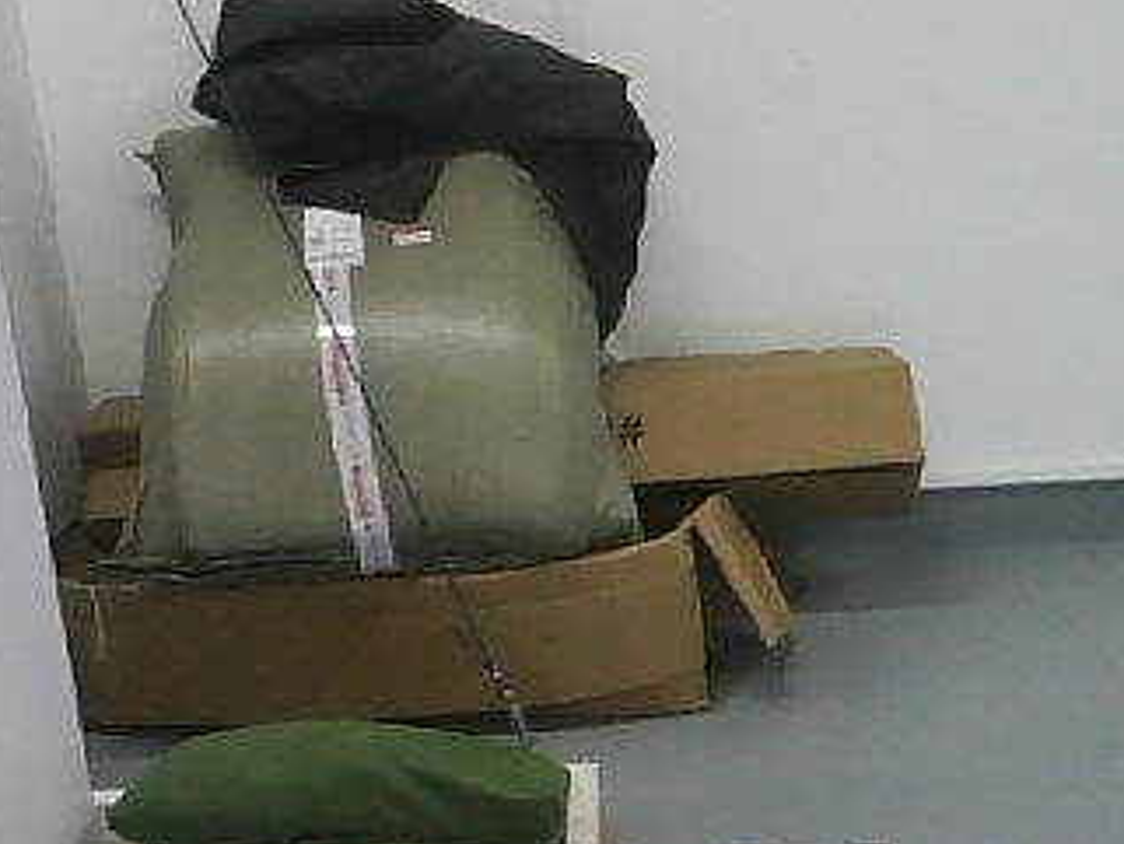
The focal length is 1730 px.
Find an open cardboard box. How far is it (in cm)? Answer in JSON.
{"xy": [404, 649], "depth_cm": 215.6}
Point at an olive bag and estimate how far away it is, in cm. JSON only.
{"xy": [383, 348], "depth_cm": 208.9}
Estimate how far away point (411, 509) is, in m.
2.077
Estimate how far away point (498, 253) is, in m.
2.186
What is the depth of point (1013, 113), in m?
2.532
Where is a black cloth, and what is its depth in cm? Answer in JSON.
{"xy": [428, 68], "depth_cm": 222.8}
